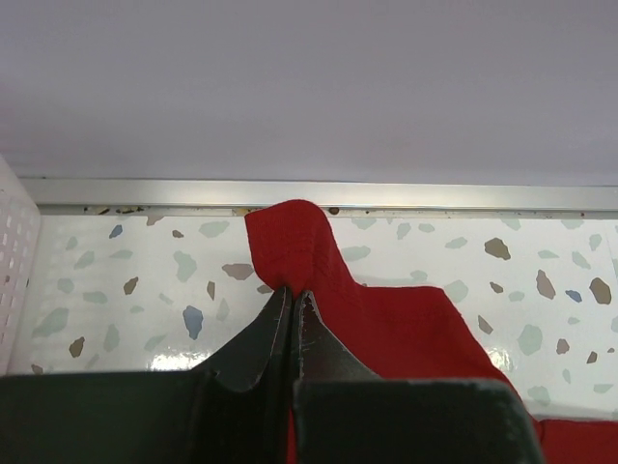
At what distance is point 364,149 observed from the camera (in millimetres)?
263

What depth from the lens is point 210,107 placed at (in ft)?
0.72

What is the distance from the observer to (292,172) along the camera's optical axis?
0.956 feet

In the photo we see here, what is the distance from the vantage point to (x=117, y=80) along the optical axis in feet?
0.65

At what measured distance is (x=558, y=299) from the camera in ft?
0.86

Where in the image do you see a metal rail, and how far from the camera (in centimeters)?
(386, 193), 30.1 centimeters

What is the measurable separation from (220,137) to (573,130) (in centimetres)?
23.1

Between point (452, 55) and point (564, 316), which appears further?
point (564, 316)

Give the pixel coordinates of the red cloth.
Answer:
[291, 243]

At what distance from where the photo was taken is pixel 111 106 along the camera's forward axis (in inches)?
8.59

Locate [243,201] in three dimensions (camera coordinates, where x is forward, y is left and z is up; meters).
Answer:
(0.294, 0.056, 0.026)

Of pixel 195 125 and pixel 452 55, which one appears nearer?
pixel 452 55

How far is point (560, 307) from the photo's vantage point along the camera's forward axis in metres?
0.26

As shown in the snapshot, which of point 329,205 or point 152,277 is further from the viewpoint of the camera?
point 329,205

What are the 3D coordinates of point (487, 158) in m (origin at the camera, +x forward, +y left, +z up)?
(0.273, -0.125, 0.056)

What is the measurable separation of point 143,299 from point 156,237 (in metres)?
0.04

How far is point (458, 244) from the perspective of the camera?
27.1 centimetres

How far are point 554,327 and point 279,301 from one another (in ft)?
0.73

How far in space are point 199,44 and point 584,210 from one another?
312mm
